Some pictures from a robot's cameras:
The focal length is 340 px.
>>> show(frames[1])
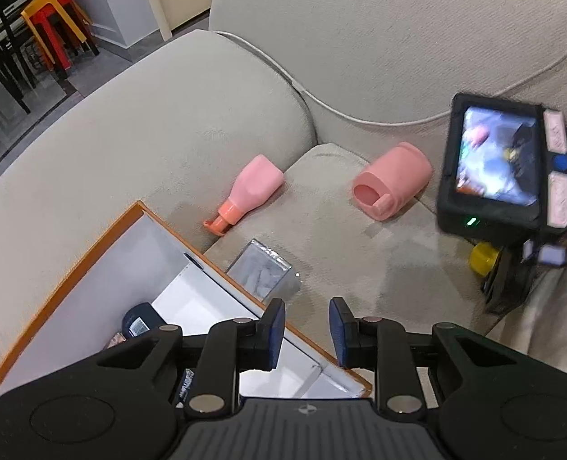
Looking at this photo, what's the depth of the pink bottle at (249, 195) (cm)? 35.6 cm.
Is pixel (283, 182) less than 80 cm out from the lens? Yes.
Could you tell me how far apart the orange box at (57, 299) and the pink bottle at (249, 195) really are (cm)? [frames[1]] 21.6 cm.
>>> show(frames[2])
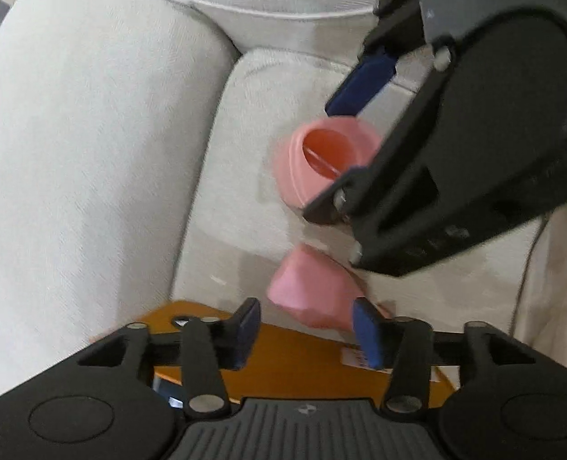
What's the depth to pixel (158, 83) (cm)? 23.6 cm.
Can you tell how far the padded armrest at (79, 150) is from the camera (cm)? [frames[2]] 22.1 cm.
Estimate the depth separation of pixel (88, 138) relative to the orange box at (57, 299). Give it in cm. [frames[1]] 14.8 cm.
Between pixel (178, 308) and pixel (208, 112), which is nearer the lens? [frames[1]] Pixel (178, 308).
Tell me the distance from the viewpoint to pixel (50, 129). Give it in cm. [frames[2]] 21.3 cm.
